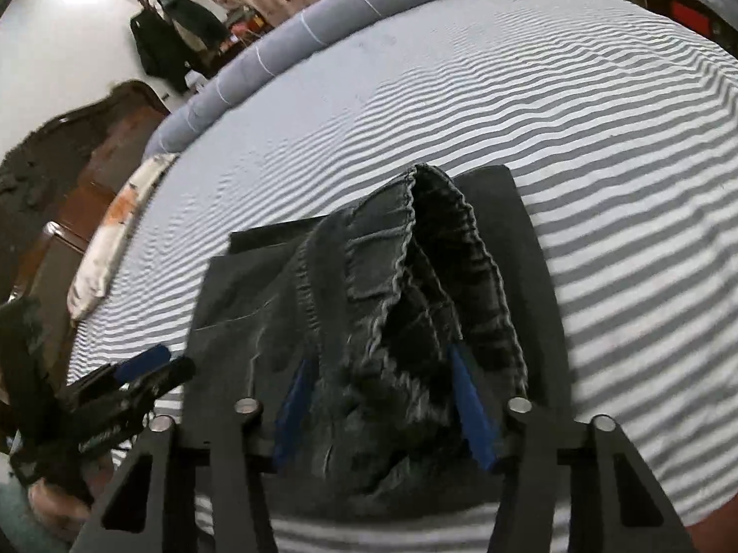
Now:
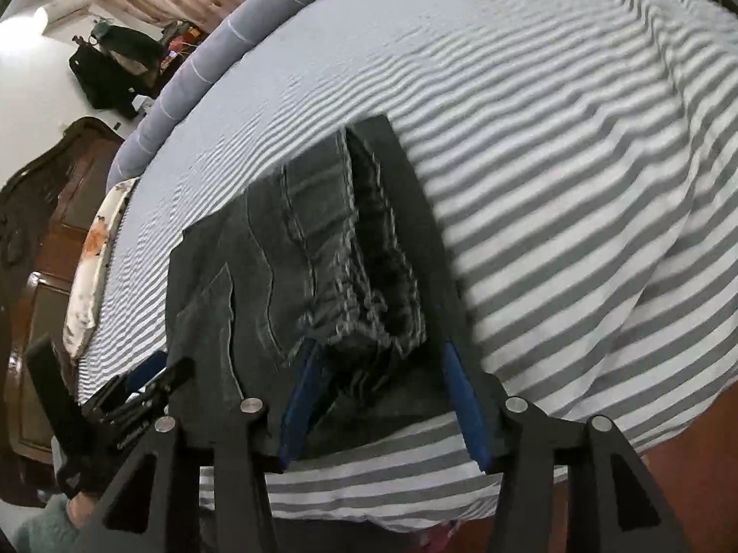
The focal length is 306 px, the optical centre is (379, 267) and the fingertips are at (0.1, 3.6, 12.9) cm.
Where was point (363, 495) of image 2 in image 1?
out of view
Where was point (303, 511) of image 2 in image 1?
out of view
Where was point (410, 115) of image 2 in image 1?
[529, 174]
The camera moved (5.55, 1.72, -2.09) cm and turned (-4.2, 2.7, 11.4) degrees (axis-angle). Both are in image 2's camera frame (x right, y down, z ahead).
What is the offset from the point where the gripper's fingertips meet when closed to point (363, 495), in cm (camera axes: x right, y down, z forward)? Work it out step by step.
In image 1: out of view, so can't triangulate
Estimated depth ≈ 14.3 cm
Right of the camera ≈ -1.0 cm
Down from the camera ≈ 13.4 cm
From the fingertips = (right, down, depth) - fingertips = (-1.0, 13.4, 14.3) - (0.1, 3.6, 12.9) = (-1.1, 9.8, 1.4) cm
If I closed now, would that point be between the fingertips? no
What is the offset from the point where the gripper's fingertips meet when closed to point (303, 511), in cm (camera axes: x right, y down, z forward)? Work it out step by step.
In image 1: out of view, so can't triangulate
Estimated depth ≈ 15.5 cm
Right of the camera ≈ -5.3 cm
Down from the camera ≈ 16.7 cm
From the fingertips = (right, down, depth) - fingertips = (-5.3, 16.7, 15.5) - (0.1, 3.6, 12.9) = (-5.4, 13.1, 2.6) cm
If I closed now, would that point be between the fingertips? no
